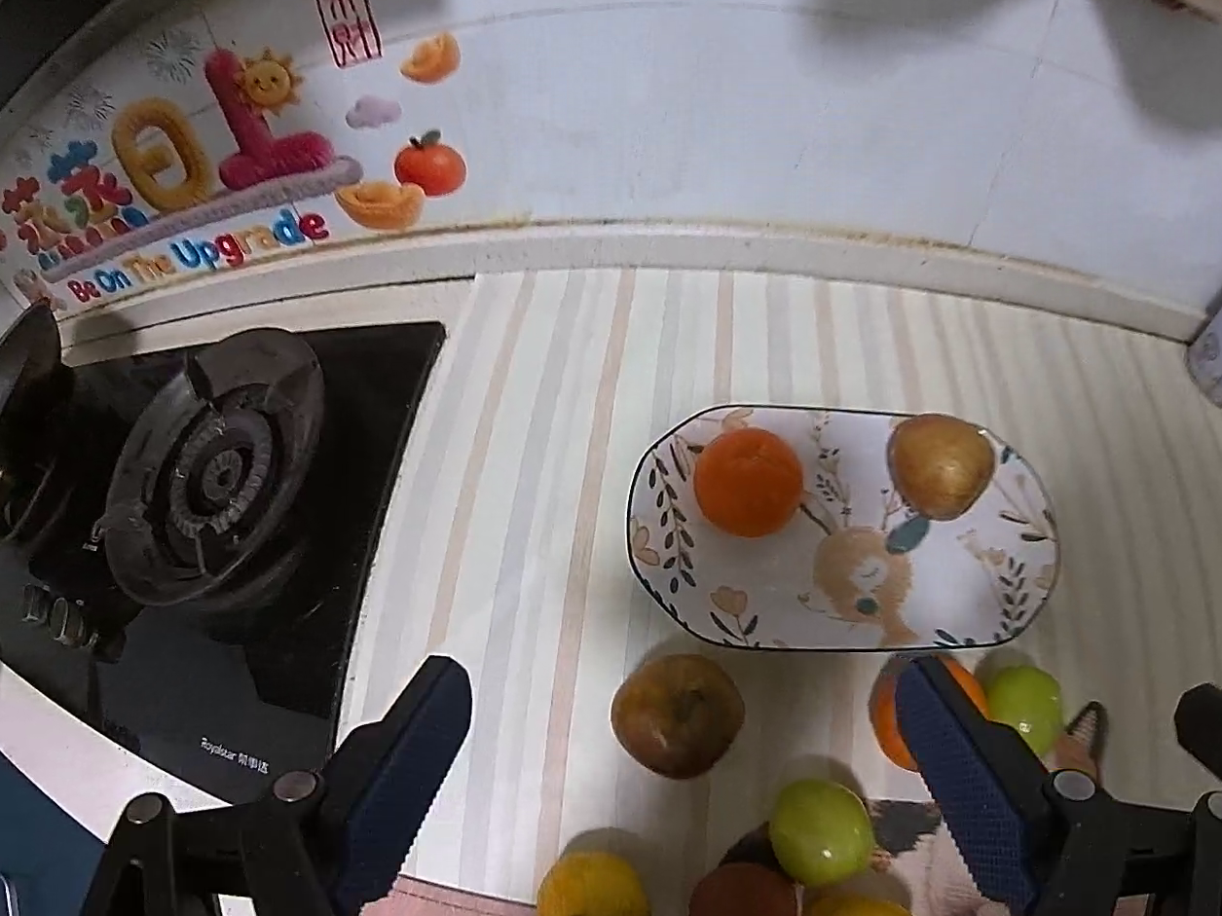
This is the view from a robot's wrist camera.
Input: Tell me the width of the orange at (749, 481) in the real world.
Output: Somewhere near 6.1 centimetres.
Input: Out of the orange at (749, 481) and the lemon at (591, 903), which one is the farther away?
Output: The farther one is the orange.
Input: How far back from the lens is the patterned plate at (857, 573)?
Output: The patterned plate at (857, 573) sits about 35.0 centimetres away.
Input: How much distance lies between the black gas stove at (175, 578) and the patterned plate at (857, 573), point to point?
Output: Around 48.1 centimetres, point to point.
